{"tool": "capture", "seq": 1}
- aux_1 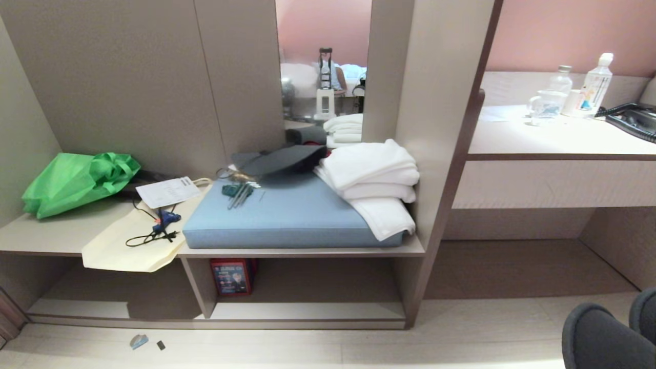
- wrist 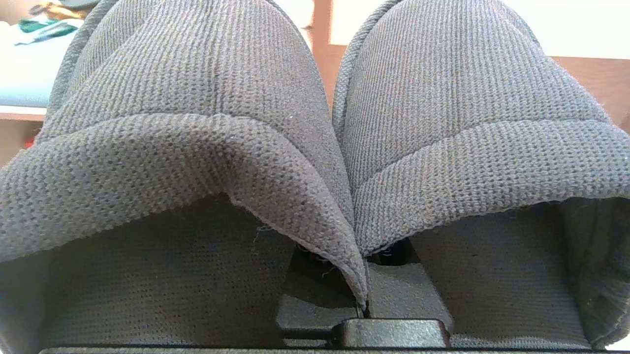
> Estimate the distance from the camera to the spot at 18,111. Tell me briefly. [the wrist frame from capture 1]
Roughly 26.4 in from the viewpoint.
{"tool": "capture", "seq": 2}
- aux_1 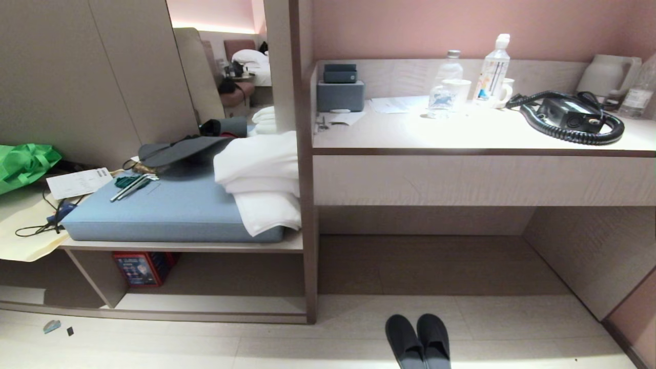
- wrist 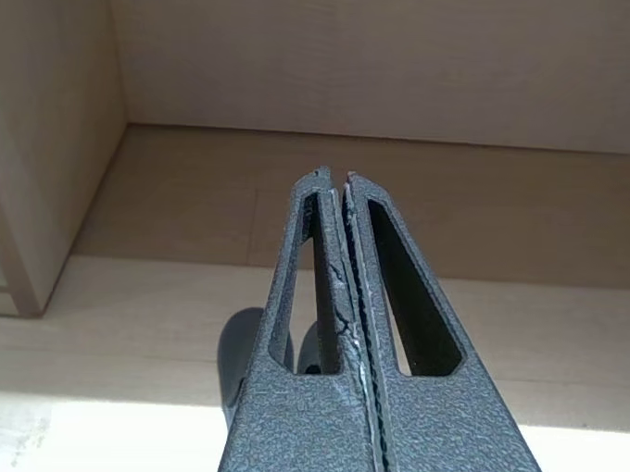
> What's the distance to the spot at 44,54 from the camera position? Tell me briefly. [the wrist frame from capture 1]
Looks like 26.0 in.
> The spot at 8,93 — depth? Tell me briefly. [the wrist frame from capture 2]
29.4 in from the camera.
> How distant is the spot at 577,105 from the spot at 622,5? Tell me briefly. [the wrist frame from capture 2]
8.1 in or so.
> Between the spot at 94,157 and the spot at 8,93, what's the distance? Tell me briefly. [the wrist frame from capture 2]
13.5 in
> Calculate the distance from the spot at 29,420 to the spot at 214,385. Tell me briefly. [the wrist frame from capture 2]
Somewhere around 9.9 in.
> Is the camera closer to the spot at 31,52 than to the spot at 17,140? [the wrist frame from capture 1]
yes
